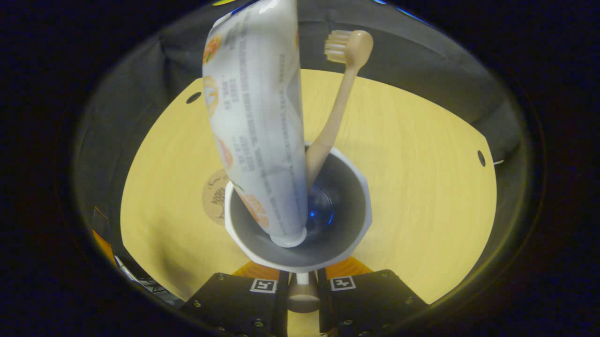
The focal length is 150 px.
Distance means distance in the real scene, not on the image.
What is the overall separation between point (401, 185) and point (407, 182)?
1.5 centimetres

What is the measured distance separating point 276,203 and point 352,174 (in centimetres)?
4.5

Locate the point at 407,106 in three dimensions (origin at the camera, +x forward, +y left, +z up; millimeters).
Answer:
(258, -254, 180)

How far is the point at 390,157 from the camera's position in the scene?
0.22m

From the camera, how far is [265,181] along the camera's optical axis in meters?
0.05

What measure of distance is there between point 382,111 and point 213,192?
353 mm

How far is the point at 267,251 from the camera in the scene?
0.08 meters

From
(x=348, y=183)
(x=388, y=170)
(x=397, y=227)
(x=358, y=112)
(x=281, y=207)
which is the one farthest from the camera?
(x=358, y=112)

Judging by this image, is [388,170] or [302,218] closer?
[302,218]

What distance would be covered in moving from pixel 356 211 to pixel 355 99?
280mm

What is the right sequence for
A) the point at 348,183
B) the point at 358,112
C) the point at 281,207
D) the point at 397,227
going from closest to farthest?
the point at 281,207 → the point at 348,183 → the point at 397,227 → the point at 358,112

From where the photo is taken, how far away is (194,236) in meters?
0.18

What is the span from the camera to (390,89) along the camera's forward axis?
0.28m

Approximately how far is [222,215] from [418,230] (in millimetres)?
305

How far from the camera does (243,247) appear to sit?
0.07 metres

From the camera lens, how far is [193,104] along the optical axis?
29.1 centimetres

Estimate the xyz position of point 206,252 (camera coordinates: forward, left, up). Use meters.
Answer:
(0.175, 0.152, -0.145)

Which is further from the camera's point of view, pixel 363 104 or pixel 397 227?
pixel 363 104

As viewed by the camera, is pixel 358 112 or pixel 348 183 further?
pixel 358 112

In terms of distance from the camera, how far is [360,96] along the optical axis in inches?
10.55

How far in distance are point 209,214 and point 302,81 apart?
356 millimetres

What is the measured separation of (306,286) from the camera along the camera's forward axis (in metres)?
0.07

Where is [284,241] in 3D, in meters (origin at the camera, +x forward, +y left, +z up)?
(0.089, 0.011, -0.051)
